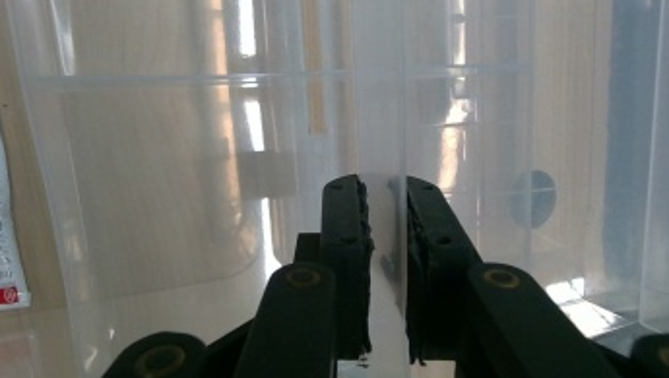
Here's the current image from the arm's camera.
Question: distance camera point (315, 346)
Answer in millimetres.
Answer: 59 mm.

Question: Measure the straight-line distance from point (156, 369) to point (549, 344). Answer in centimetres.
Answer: 5.5 cm.

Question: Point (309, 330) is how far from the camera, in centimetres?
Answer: 6.2 cm.

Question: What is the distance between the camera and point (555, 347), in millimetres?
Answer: 58 mm.

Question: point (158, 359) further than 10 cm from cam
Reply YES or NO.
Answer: NO.

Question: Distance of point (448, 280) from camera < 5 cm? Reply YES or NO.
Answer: NO.

